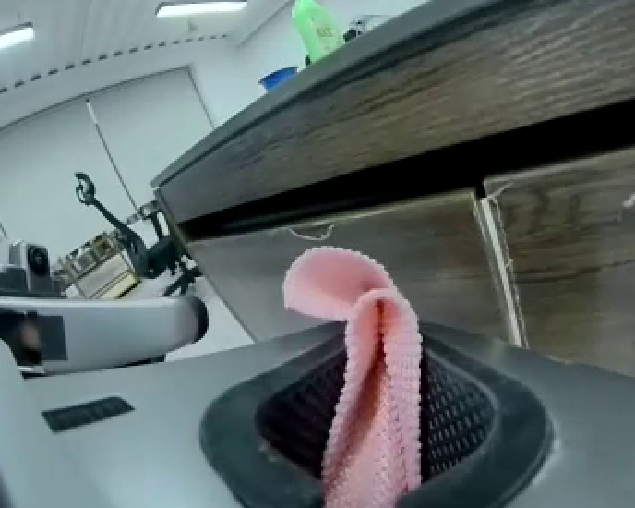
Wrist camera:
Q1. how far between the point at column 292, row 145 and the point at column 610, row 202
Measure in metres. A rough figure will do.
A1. Between the point at column 292, row 145 and the point at column 610, row 202, the distance is 0.19 meters.

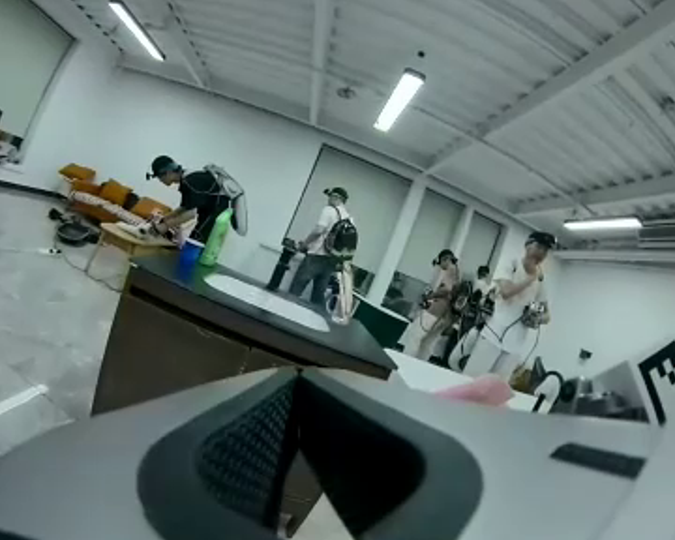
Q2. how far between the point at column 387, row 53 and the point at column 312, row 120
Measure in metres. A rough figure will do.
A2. Between the point at column 387, row 53 and the point at column 312, row 120, the distance is 1.77 meters.

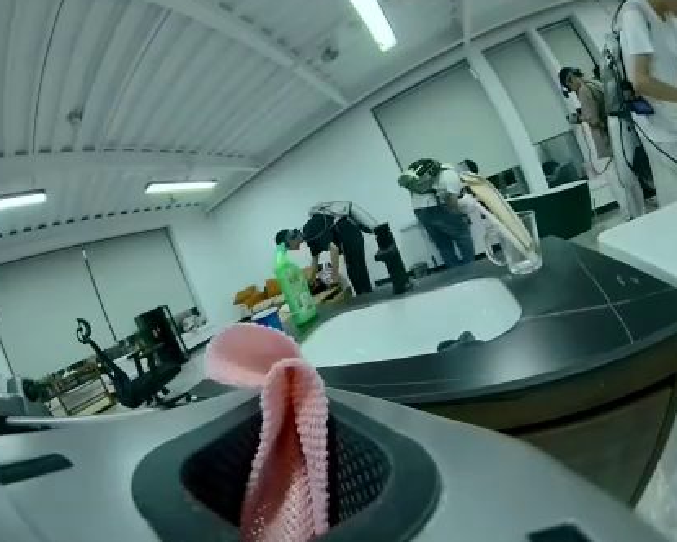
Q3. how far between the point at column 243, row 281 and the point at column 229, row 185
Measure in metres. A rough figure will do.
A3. Between the point at column 243, row 281 and the point at column 229, row 185, the distance is 2.06 meters.

